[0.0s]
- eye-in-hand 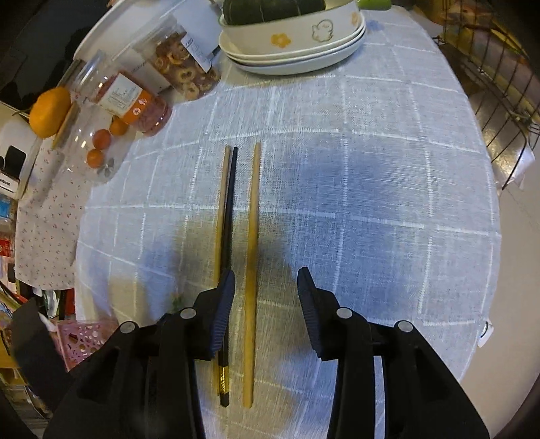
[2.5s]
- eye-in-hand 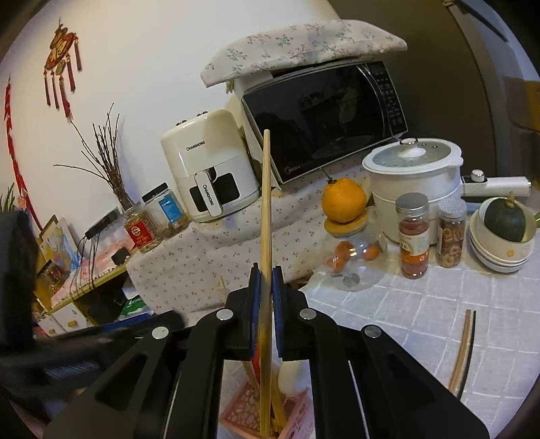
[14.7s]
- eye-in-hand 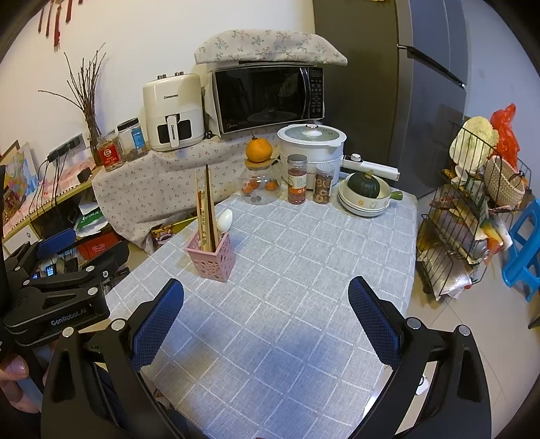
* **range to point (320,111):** 30.8 in
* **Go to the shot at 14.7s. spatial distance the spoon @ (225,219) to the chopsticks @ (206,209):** 1.8 in
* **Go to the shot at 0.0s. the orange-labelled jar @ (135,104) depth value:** 7.2 in
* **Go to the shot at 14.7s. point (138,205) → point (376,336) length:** 35.2 in
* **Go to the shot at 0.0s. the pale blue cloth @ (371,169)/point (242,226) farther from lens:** point (242,226)
